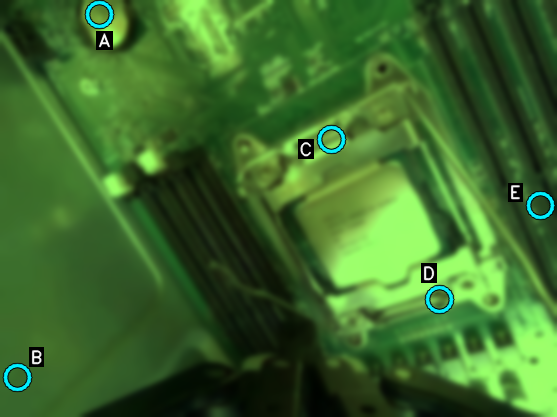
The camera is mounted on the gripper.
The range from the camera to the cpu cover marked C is 0.142 m.
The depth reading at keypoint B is 0.114 m.
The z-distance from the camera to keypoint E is 0.136 m.
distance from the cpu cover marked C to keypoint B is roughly 0.123 m
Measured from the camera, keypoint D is 0.154 m away.
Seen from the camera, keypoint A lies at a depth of 0.148 m.
